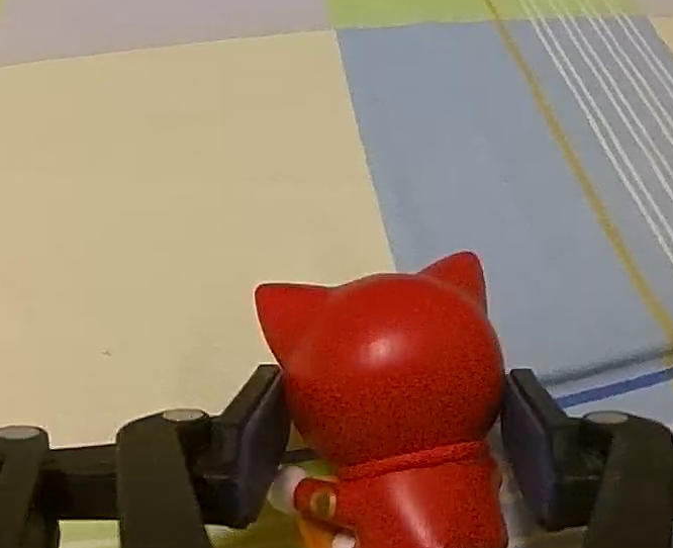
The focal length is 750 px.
<question>Say whether the table at column 117, row 218 is located less than 10 cm from the camera that shot this. True or false?</question>
<answer>false</answer>
<question>Distance of point column 263, row 157 from the lens?</question>
<answer>23.3 cm</answer>
<question>point column 229, row 265 or point column 151, row 43 nearer to camera</question>
<answer>point column 229, row 265</answer>
